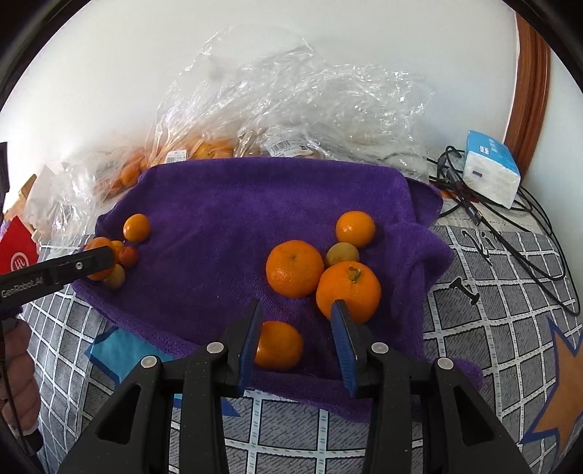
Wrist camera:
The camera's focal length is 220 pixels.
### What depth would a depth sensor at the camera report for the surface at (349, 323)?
about 9.2 cm

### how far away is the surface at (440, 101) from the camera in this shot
about 26.5 cm

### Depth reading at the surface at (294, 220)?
about 21.0 cm

